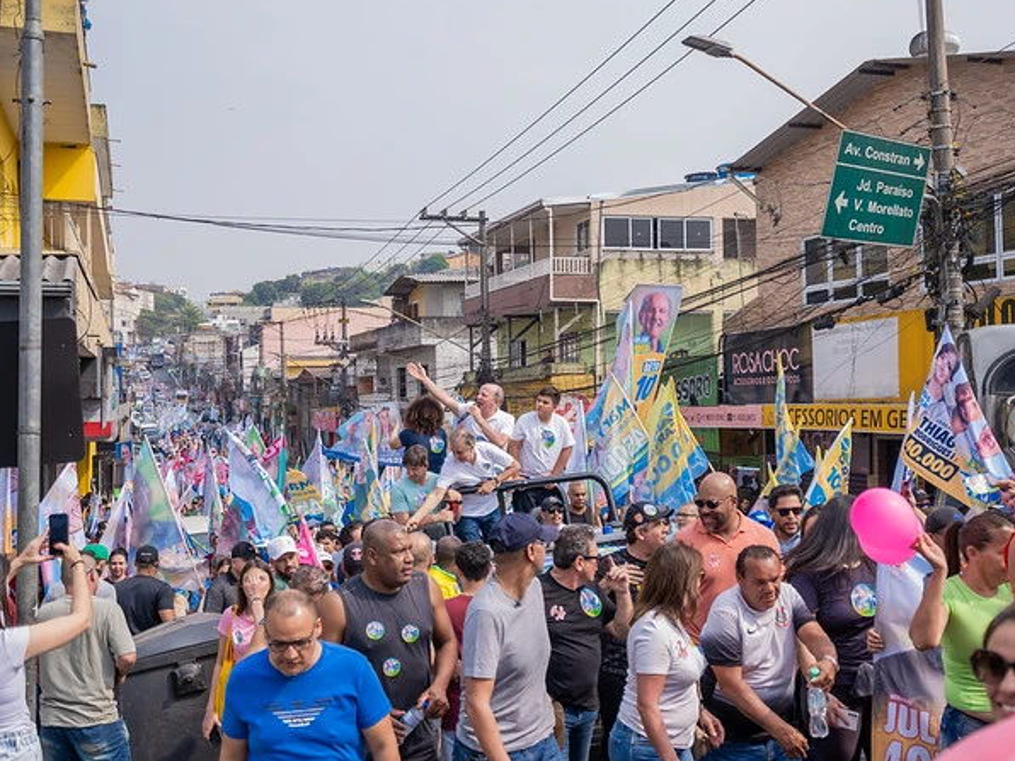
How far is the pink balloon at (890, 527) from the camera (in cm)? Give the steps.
Edges: (886, 488), (886, 566)
Real size ≈ 32.4 cm
Size in pixels = 566 - 488 = 78 px
Focal length ≈ 1300 px
Depth = focal length × real size / size in pixels = 1300 × 32.4 / 78 = 540.0 cm
